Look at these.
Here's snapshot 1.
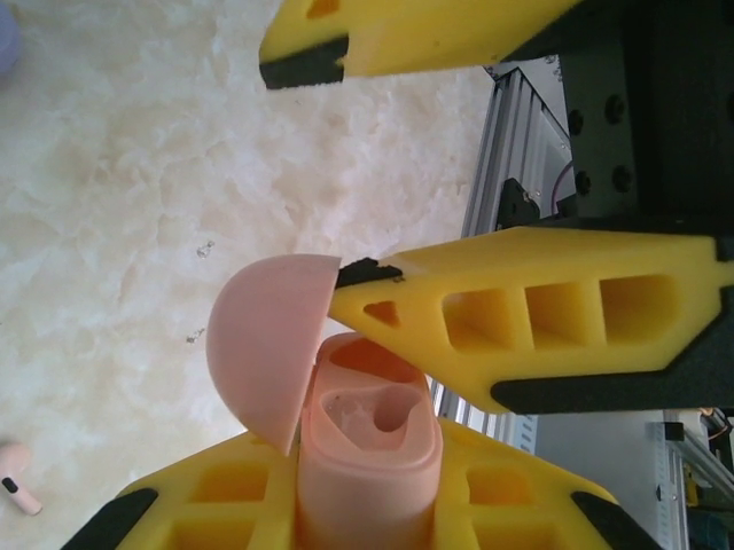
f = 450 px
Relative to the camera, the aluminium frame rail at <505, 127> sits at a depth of 583 millimeters.
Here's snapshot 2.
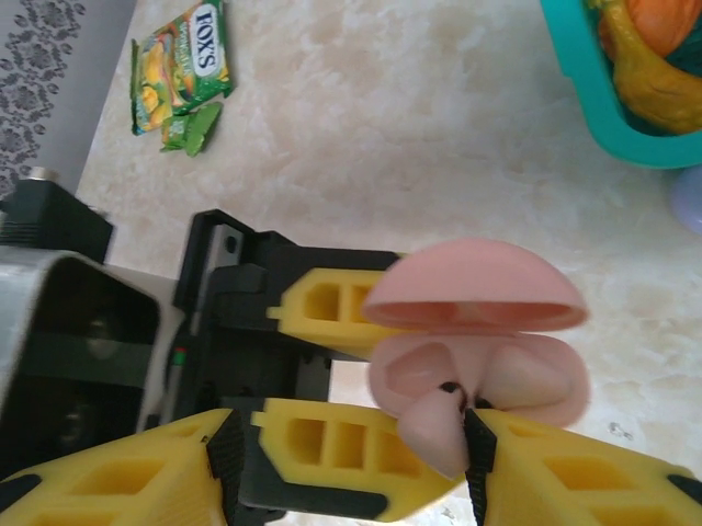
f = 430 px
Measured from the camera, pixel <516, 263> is 86 millimeters away.
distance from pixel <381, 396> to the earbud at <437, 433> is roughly 17 millimeters
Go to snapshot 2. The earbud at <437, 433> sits 88 millimeters from the camera.
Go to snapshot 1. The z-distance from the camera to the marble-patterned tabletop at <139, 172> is 260 millimeters.
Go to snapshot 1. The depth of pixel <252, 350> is 60 millimeters.
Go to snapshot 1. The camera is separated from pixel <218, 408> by 260 millimeters.
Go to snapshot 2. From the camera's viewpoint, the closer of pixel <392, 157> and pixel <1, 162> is pixel <392, 157>.
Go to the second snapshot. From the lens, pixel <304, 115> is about 426 millimeters away.
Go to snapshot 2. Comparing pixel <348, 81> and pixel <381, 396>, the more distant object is pixel <348, 81>.
